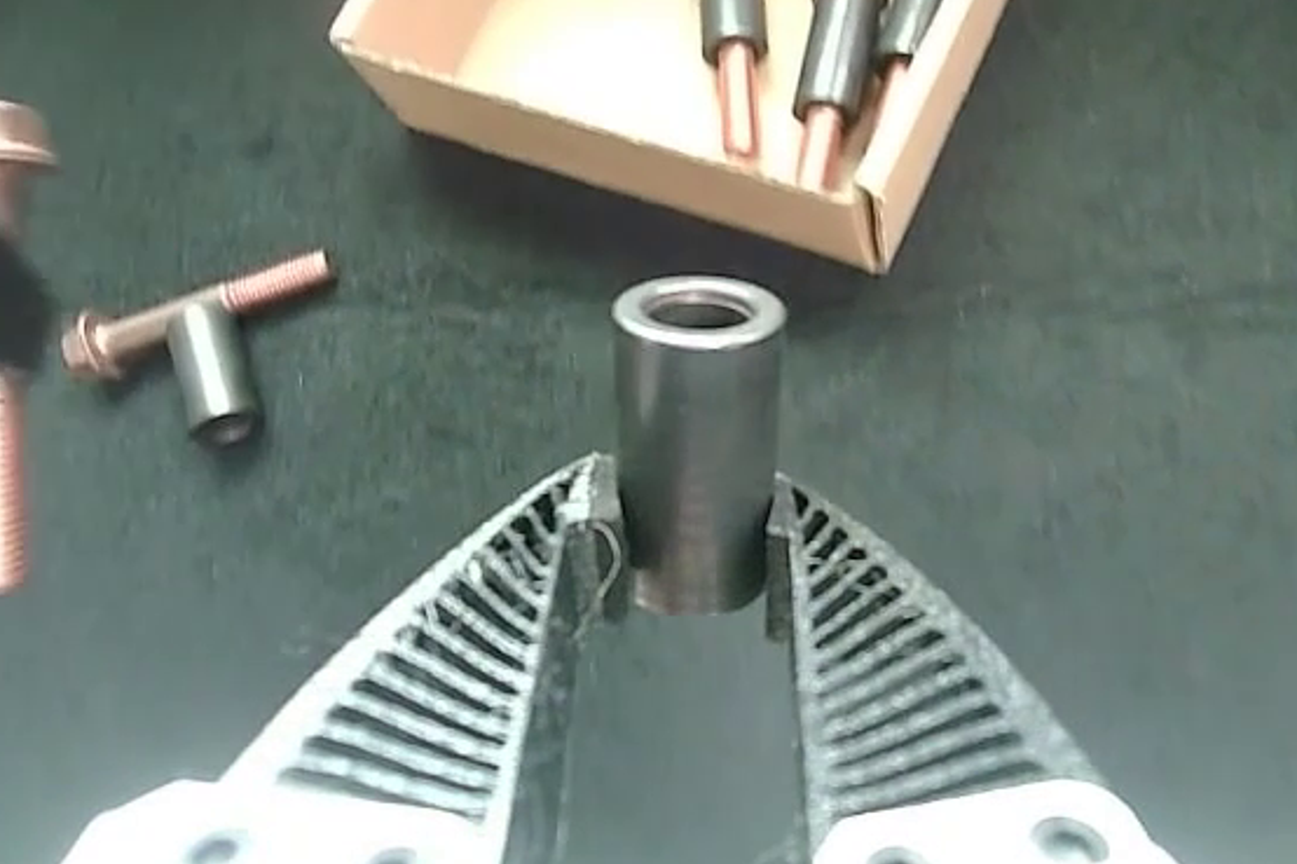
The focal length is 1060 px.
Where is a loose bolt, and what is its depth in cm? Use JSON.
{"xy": [141, 333], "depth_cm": 29.6}
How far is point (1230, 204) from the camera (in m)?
0.253
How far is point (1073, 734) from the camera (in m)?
0.218
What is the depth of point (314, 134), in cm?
32.8
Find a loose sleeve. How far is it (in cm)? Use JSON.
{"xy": [209, 373], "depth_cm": 28.3}
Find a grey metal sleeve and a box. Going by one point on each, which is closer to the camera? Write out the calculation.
Grey metal sleeve: pixel (701, 429), depth ≈ 11.7 cm
Box: pixel (588, 139), depth ≈ 26.7 cm
Comparison: 11.7 < 26.7
Answer: grey metal sleeve
